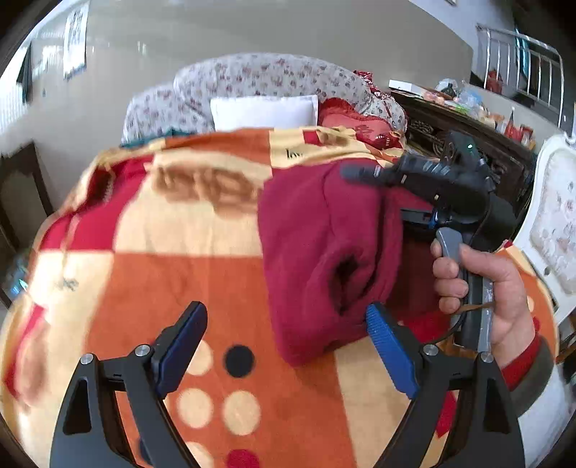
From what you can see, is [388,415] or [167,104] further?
[167,104]

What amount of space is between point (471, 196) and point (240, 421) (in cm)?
26.3

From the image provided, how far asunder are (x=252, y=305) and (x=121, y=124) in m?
1.260

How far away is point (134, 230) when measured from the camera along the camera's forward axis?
0.782ft

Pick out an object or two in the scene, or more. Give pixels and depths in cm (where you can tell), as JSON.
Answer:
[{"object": "dark red garment", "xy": [324, 252]}, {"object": "blanket", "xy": [144, 234], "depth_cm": 23.8}]

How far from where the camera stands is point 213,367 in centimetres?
16.9

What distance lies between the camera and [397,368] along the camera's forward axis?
0.071 m

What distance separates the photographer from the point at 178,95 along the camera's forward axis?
2.159 ft

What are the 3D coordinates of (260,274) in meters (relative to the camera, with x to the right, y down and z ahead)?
(-0.028, 0.035, 0.234)

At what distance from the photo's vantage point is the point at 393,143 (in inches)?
29.63

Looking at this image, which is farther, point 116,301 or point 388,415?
point 116,301

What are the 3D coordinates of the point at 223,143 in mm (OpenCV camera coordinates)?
(-143, -222, 448)

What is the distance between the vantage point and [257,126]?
2.225 feet

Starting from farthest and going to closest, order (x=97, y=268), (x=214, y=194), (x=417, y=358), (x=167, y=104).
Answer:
1. (x=167, y=104)
2. (x=214, y=194)
3. (x=97, y=268)
4. (x=417, y=358)

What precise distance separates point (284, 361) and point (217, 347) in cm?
6.4

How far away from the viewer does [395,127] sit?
36.09 inches

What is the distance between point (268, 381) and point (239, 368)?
2.8 centimetres

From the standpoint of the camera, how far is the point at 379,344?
92 millimetres
